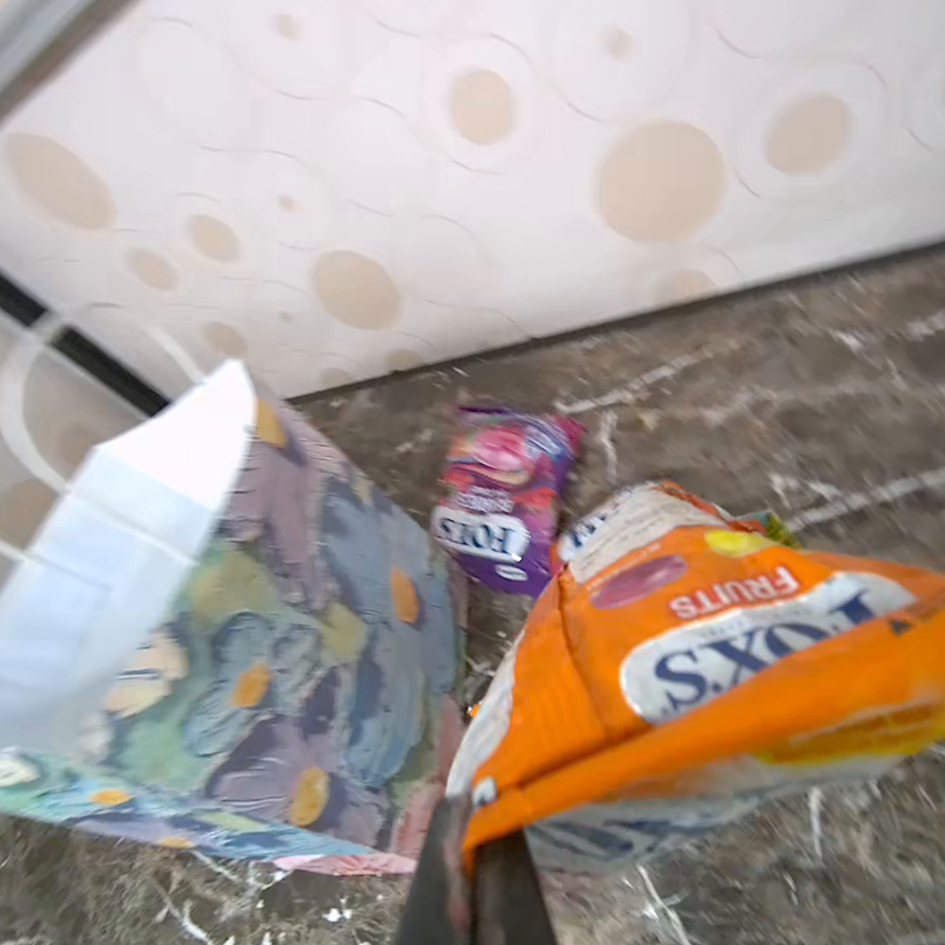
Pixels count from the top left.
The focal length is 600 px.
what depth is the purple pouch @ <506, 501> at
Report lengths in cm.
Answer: 49.3 centimeters.
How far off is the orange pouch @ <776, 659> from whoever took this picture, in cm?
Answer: 8.6 centimeters.
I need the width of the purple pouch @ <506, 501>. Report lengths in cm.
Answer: 10.7 centimeters.
